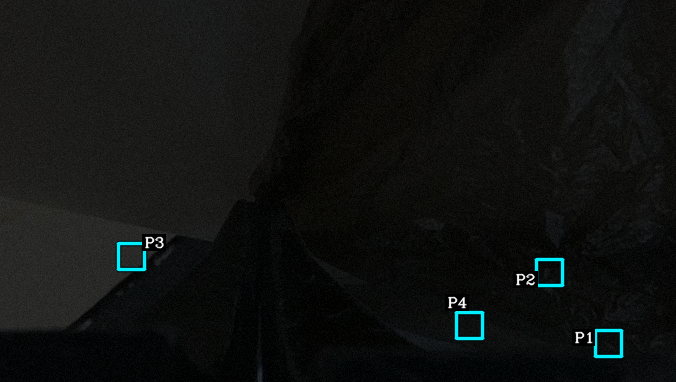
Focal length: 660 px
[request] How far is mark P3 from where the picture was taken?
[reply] 337 mm
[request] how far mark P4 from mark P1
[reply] 28 mm
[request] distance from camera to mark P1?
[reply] 143 mm
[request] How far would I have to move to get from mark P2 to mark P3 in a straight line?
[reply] 247 mm
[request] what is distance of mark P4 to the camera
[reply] 145 mm
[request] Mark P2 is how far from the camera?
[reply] 143 mm
